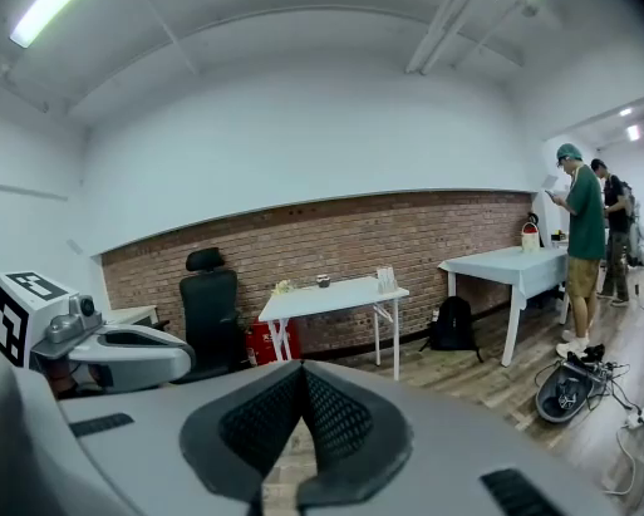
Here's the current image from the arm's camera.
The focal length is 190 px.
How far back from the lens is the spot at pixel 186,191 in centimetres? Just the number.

135

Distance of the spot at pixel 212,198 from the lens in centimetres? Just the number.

138

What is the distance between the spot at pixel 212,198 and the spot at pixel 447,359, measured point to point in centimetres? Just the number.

236

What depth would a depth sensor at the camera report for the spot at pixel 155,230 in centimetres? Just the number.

134

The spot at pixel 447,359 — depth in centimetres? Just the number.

133

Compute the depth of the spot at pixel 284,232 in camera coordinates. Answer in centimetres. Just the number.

158

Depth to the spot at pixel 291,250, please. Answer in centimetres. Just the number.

159

